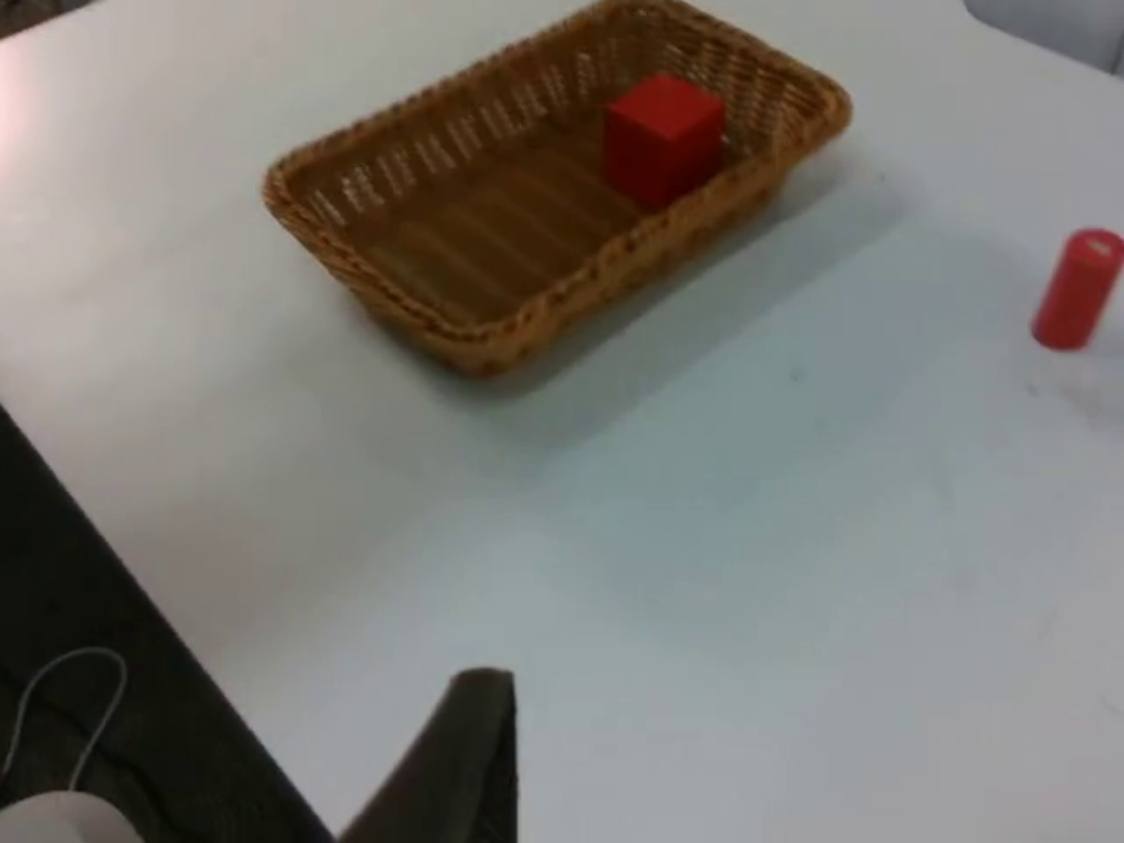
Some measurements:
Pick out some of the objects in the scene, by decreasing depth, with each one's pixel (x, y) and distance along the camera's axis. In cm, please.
1. brown wicker basket: [473, 216]; 62.6 cm
2. red cube: [662, 137]; 57.6 cm
3. red cylinder: [1077, 295]; 52.0 cm

